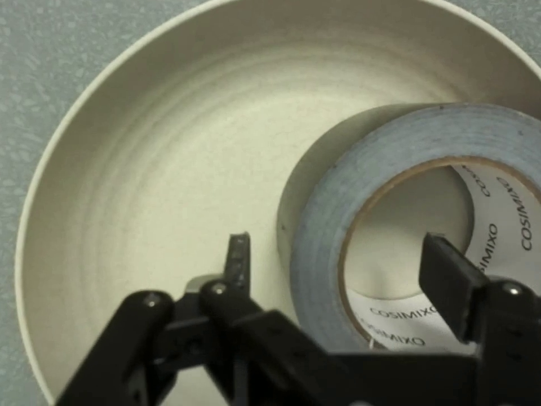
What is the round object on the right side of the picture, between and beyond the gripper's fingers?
A roll of tape
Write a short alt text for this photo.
A robot gripper reaches over a roll of silver-grey tape resting in a round cream dish.
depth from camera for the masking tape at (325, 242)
146 millimeters.
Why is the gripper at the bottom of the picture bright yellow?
It isn't yellow; the gripper is black.
